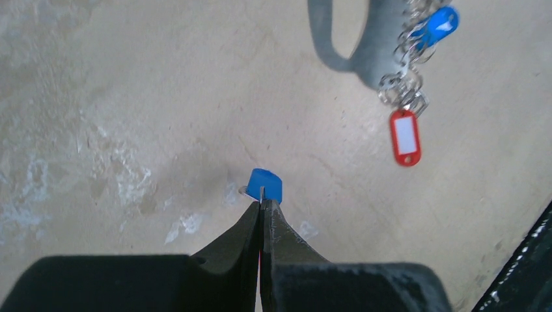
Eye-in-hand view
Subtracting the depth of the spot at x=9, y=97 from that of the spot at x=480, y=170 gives 6.1 centimeters.
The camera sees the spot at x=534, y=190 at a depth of 26.3 centimeters.
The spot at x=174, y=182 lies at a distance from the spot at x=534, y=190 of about 32.6 centimeters.
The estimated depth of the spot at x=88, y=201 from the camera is 20.4 centimeters.
